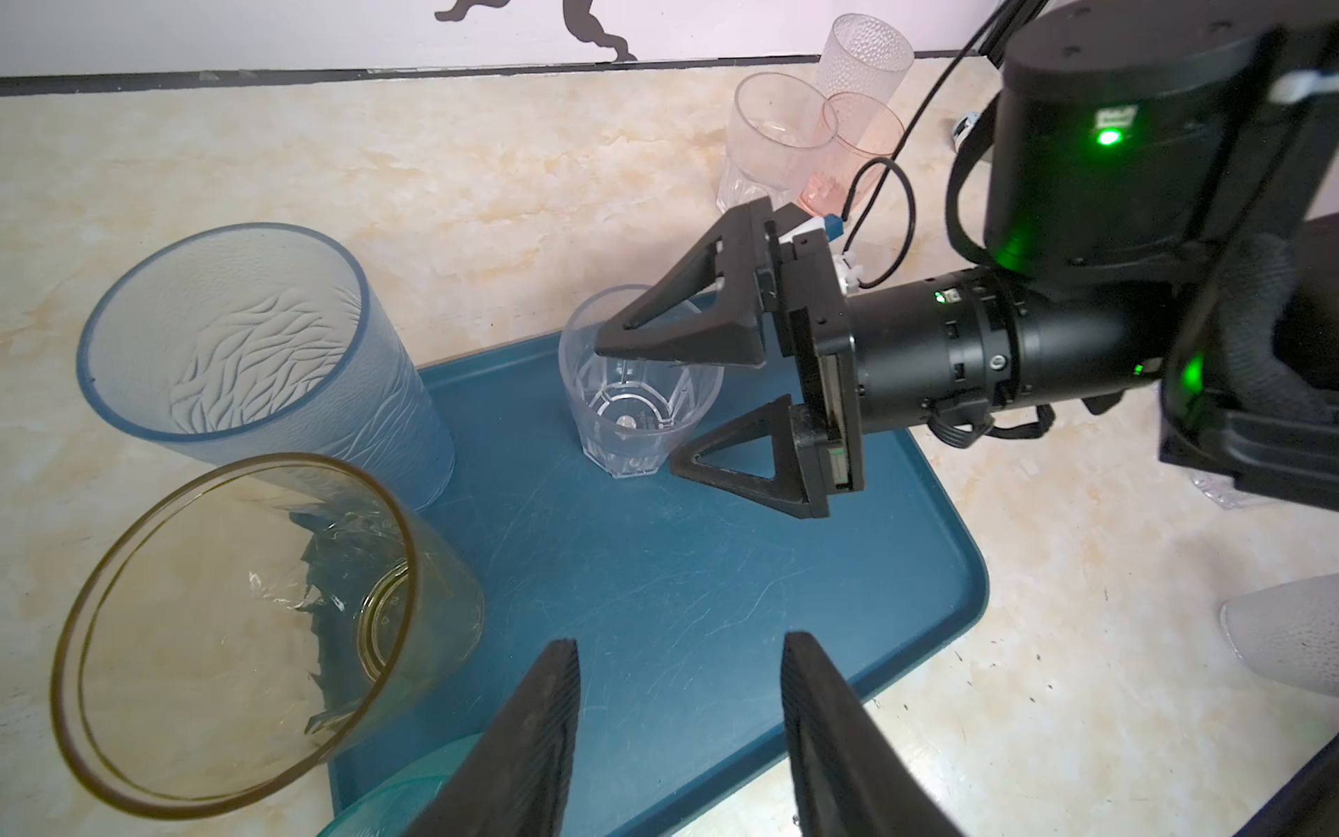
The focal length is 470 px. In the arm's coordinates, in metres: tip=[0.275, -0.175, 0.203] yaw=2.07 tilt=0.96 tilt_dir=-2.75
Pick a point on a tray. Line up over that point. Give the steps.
Tray: at (681, 594)
Spot straight below the gripper: (617, 666)
Gap right in the picture ≈ 0.036 m
Gap up in the picture ≈ 0.035 m
Picture right, in the arm's axes = (cos(yaw), sin(yaw)) = (cos(2.07), sin(2.07)) = (-0.479, 0.878)
Picture up, in the arm's axes = (-sin(yaw), cos(yaw)) = (-0.878, -0.479)
Move = gap right * picture right + gap up * picture up = 0.036 * (-0.479, 0.878) + 0.035 * (-0.878, -0.479) = (-0.048, 0.015) m
New position = tip + move = (0.275, -0.175) + (-0.048, 0.015) = (0.227, -0.160) m
Distance to move = sqrt((-0.048)^2 + 0.015^2) = 0.050 m
Already lined up (within 0.02 m)? 0.050 >= 0.02, so no
